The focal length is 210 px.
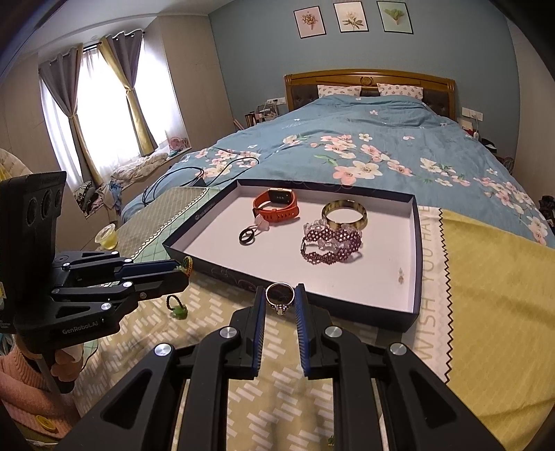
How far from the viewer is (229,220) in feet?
1.064

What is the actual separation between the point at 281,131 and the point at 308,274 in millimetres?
1027

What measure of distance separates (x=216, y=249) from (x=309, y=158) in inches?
17.00

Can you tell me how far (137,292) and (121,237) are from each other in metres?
0.339

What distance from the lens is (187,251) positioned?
284 millimetres

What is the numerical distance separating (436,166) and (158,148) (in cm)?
270.8

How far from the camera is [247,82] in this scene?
7.071ft

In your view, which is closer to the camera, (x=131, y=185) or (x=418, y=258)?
(x=418, y=258)

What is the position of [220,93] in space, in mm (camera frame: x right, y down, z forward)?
(-785, -1969, 2285)

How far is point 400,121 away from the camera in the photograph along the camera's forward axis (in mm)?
1122

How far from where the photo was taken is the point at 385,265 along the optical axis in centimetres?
20.6

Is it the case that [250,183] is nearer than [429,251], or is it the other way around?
[429,251]

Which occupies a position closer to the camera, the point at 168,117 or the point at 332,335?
the point at 332,335

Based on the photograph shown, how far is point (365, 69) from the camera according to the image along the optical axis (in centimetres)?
143.9

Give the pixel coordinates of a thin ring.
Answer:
(279, 296)

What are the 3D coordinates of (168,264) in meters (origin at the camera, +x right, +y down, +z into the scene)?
(-0.093, 0.021, 0.163)

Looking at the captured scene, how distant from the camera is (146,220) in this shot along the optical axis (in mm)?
394

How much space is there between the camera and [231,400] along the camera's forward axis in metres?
0.130
